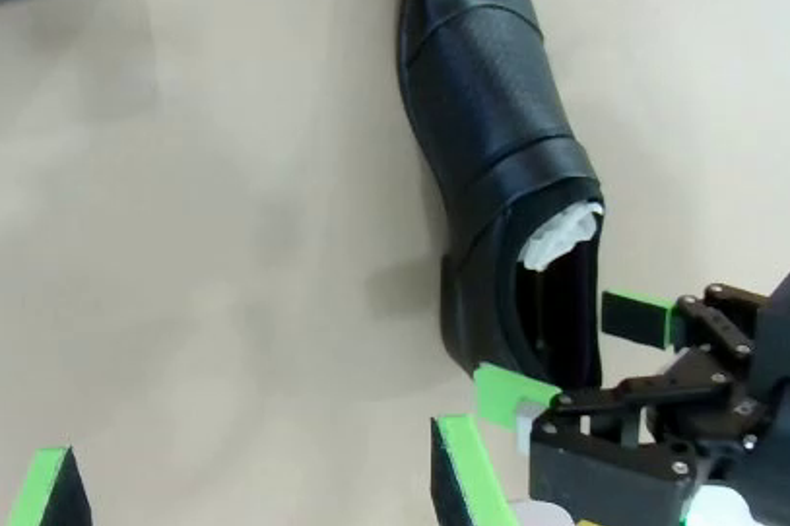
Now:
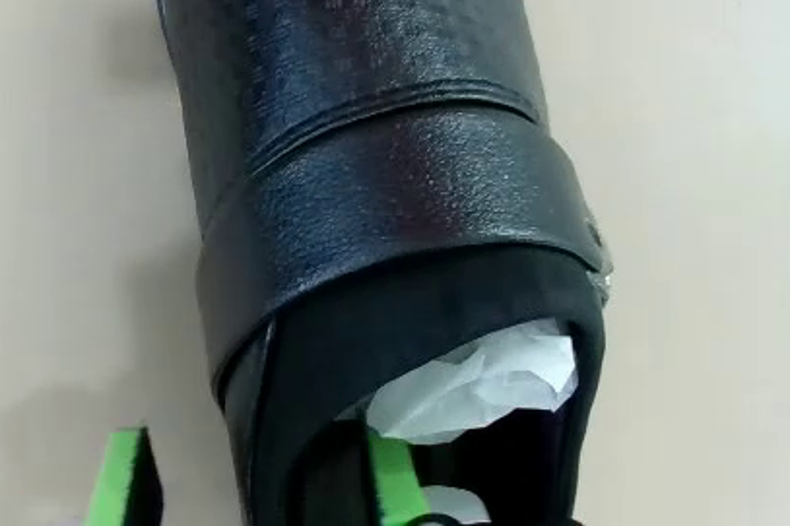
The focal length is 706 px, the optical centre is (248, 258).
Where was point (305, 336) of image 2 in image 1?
[521, 213]
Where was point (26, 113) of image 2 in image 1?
[342, 140]
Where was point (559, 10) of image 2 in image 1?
[559, 81]
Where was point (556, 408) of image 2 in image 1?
[589, 239]
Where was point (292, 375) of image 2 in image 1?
[518, 225]
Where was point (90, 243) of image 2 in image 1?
[371, 201]
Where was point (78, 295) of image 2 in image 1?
[365, 226]
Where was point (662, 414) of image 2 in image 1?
[620, 273]
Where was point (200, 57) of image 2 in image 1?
[456, 122]
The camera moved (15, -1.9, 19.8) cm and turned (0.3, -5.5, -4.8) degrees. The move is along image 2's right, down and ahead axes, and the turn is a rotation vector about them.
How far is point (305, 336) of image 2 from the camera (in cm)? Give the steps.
Same point in image 1: (521, 213)
Lens distortion: too large to triangulate
Depth by eye ≈ 9.9 cm
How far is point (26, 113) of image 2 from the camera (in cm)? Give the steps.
Same point in image 1: (342, 140)
Lens distortion: too large to triangulate
Depth by eye ≈ 17.3 cm
